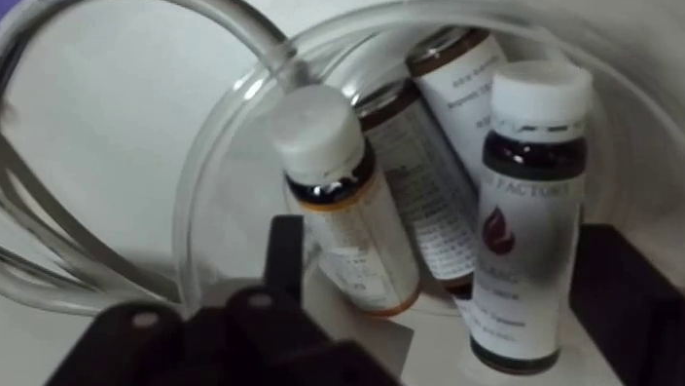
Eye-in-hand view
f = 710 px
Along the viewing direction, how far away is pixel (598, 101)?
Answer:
About 8.2 in
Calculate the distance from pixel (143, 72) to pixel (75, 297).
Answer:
About 3.3 in
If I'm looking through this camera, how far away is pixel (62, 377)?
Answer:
About 3.9 in
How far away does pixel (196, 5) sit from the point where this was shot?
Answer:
About 8.9 in
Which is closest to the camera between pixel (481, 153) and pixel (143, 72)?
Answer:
Pixel (481, 153)
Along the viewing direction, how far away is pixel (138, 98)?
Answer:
About 10.0 in
